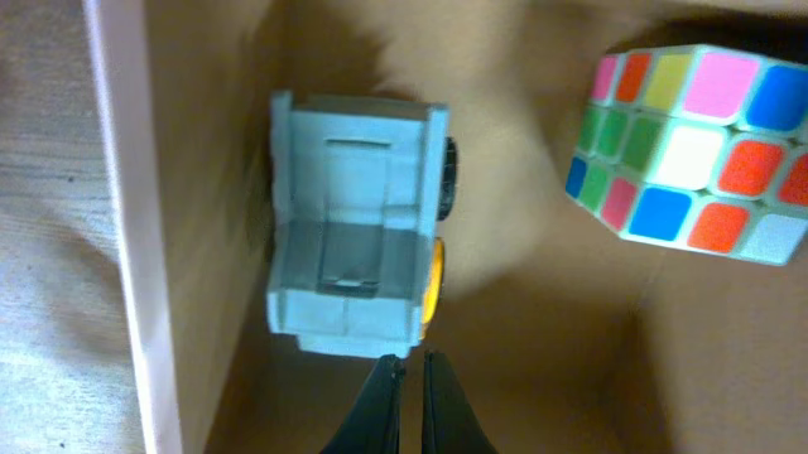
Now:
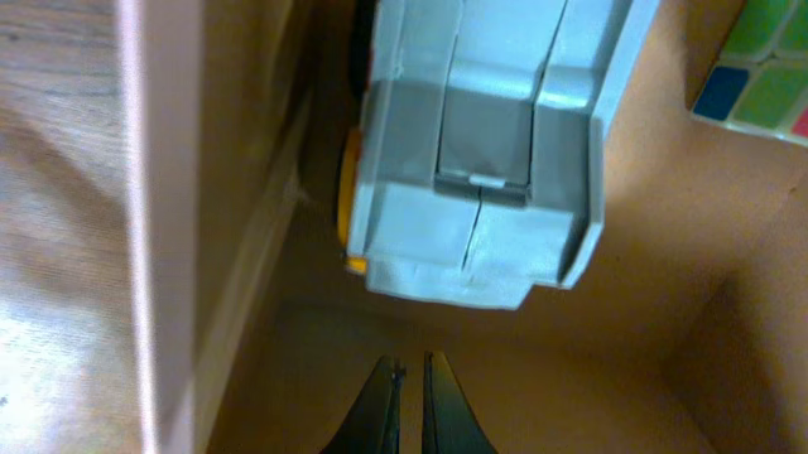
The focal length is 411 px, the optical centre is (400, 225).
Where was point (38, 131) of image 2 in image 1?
[87, 239]
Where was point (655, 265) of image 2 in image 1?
[569, 306]
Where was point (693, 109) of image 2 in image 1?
[565, 186]
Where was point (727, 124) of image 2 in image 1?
[578, 201]
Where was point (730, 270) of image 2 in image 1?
[635, 306]
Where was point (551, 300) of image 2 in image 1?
[488, 340]
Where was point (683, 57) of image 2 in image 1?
[549, 150]
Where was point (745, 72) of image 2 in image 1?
[585, 164]
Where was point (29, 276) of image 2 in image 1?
[82, 343]
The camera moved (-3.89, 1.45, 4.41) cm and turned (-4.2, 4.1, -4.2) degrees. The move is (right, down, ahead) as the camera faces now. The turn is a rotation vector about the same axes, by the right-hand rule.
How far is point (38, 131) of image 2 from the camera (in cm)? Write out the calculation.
Same point in image 1: (87, 239)
Lens distortion: small
With the camera's turn undone = (87, 239) rotated by (4.2, -4.1, 4.2) degrees = (38, 183)
Shift in y = 183 - 131 = 52 px
Pixels from centre = 183 - 225 = -42 px
Depth = (focal length · move down - pixels from centre · move ahead) / shift = (411 · 1.45 - (-42) · 4.41) / 52 = (595.95 - (-185.22)) / 52 = 781.17 / 52 = 15.0 cm
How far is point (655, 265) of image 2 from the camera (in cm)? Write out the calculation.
Same point in image 1: (569, 306)
Lens distortion: small
With the camera's turn undone = (569, 306) rotated by (4.2, -4.1, 4.2) degrees = (529, 284)
Shift in x = 529 - 655 = -126 px
Pixels from centre = 529 - 400 = 129 px
Depth = (focal length · move right - pixels from centre · move ahead) / shift = (411 · (-3.89) - 129 · 4.41) / (-126) = (-1598.79 - 568.89) / (-126) = -2167.68 / (-126) = 17.2 cm
